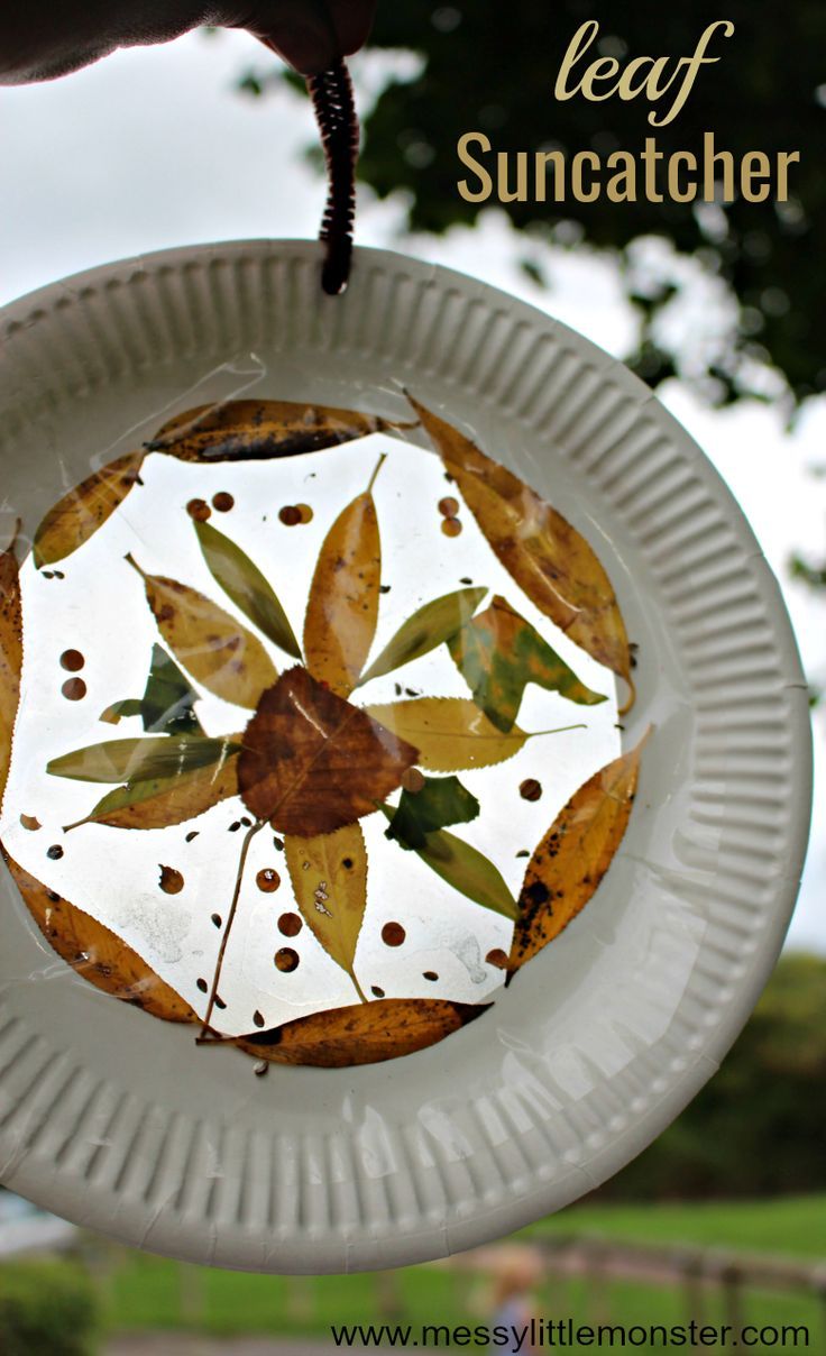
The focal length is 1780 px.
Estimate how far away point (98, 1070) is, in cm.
37.2
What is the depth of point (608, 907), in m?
0.404
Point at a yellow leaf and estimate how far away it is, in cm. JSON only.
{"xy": [535, 548], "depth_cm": 41.3}
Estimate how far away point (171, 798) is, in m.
0.390
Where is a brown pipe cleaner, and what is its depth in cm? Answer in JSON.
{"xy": [337, 168], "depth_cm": 40.2}
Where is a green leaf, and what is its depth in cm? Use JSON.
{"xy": [140, 758], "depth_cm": 39.1}
